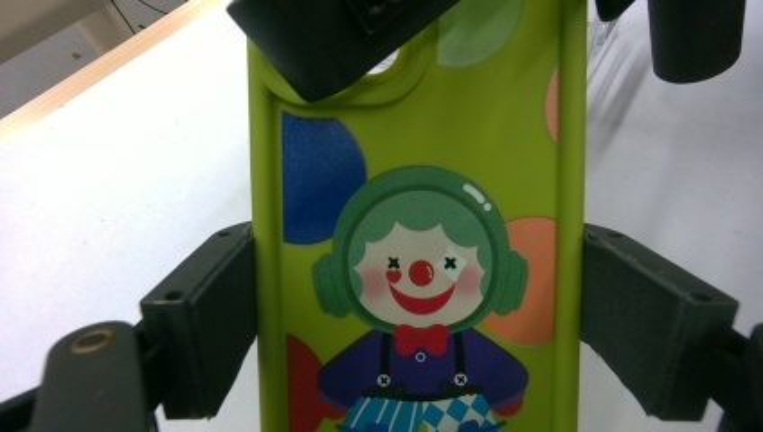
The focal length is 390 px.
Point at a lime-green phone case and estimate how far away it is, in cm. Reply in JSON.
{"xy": [416, 173], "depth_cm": 8.1}
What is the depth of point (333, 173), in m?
0.081
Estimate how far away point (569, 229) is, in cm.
8.1
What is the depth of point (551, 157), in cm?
8.1
